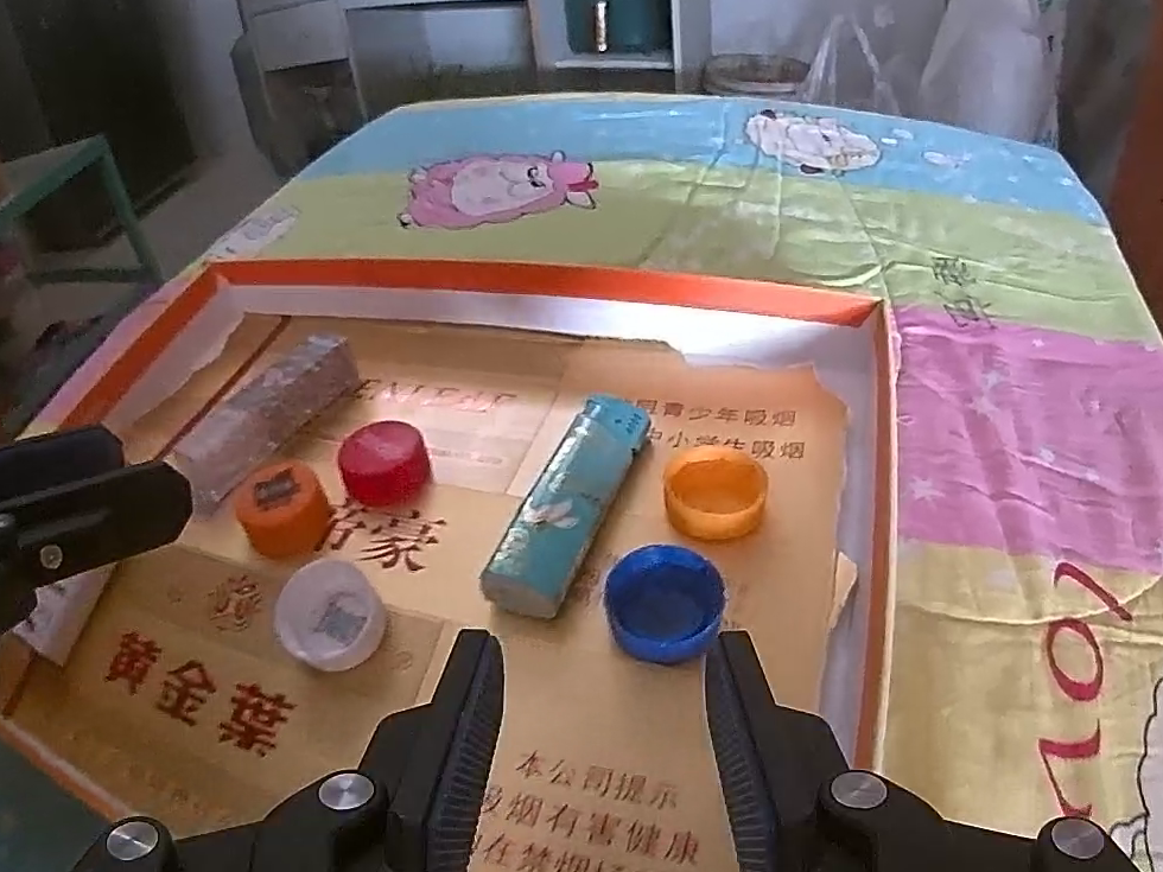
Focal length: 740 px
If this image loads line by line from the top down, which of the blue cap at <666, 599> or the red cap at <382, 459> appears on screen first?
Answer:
the red cap
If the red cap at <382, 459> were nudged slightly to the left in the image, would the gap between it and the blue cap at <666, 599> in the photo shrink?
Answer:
no
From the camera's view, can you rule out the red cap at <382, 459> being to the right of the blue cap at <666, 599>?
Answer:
yes
